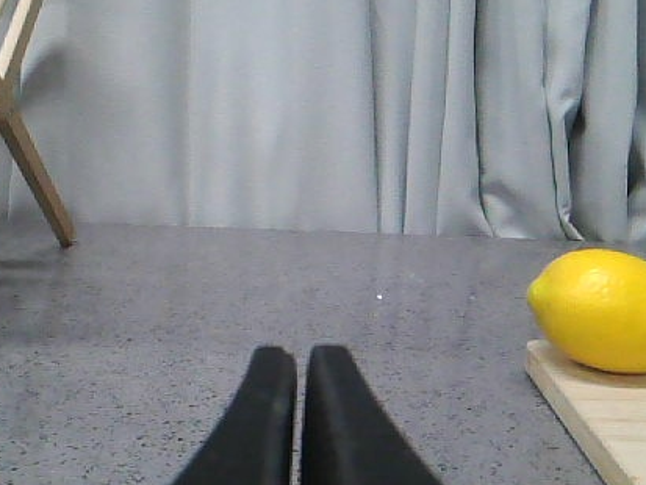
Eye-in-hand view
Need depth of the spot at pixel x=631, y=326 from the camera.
0.399 m.

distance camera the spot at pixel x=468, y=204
0.783 m.

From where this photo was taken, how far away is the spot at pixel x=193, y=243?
0.717 m.

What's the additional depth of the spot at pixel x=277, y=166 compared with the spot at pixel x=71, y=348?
0.300 m.

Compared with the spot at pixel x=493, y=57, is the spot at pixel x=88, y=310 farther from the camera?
No.

